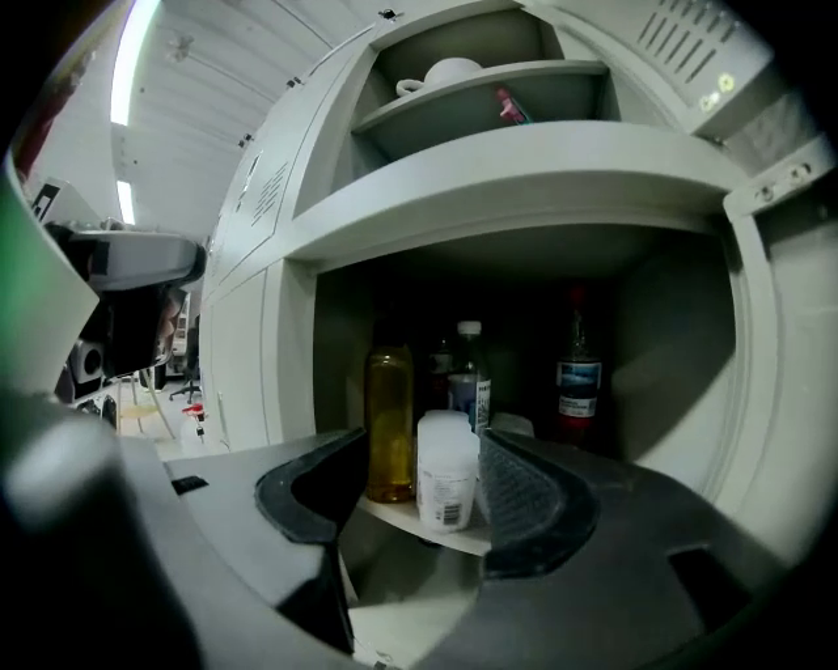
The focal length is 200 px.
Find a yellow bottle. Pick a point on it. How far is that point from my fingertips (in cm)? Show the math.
Where the fingertips would meet: pixel (407, 426), depth ≈ 10.7 cm
Yellow bottle: pixel (389, 422), depth ≈ 15.5 cm
Forward = object depth − fingertip depth = 15.5 − 10.7 = 4.8 cm
Right of the fingertips ≈ -1.8 cm
Down from the fingertips ≈ 2.1 cm
Total distance = √(forward² + right² + down²) = √(4.8² + (-1.8)² + 2.1²) = 5.5 cm
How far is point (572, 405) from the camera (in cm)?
21.0
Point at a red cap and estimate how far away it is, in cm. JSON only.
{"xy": [576, 296], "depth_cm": 22.8}
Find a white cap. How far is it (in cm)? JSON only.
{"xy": [469, 327], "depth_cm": 24.6}
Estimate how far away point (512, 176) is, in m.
0.055
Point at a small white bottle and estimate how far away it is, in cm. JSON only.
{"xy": [448, 474], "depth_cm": 11.0}
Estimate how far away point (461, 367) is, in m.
0.246
